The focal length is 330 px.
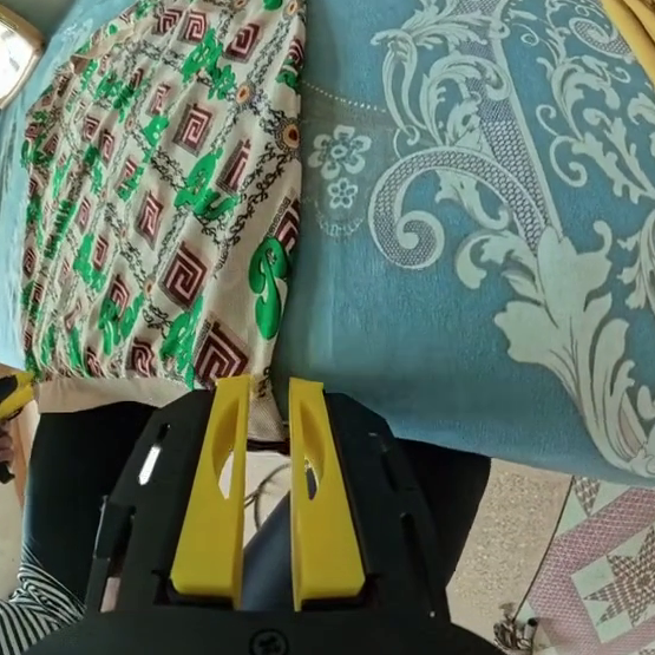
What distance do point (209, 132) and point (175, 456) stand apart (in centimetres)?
23.4

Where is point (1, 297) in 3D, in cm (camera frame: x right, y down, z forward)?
(-72.0, -10.9, 51.4)

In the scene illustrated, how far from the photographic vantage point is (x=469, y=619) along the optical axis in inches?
23.58

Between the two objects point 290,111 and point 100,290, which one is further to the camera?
point 100,290

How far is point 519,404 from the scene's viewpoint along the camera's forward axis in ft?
0.459

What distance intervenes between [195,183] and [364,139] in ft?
0.391

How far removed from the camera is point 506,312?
0.144 m

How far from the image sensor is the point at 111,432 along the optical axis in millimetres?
357

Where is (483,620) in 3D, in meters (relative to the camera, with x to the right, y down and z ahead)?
(0.444, 0.704, 0.582)

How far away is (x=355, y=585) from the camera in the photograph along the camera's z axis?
0.052 metres

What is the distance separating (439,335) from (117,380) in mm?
272

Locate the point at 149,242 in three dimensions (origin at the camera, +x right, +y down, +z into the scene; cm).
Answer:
(-14.1, -7.5, 24.2)

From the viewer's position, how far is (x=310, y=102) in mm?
194

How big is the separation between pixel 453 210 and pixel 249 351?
134mm

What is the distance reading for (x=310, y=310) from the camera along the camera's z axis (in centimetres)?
18.7

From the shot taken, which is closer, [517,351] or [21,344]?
[517,351]

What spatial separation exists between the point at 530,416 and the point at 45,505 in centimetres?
50.9

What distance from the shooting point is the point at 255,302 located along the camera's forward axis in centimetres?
19.1

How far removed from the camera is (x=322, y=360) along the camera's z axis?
0.600 ft

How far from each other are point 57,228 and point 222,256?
1.176 feet

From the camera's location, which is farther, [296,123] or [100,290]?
[100,290]

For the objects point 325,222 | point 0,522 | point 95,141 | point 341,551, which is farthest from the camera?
point 0,522

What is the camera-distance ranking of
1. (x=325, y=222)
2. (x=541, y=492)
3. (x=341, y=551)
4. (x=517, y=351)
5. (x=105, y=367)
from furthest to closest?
(x=541, y=492), (x=105, y=367), (x=325, y=222), (x=517, y=351), (x=341, y=551)
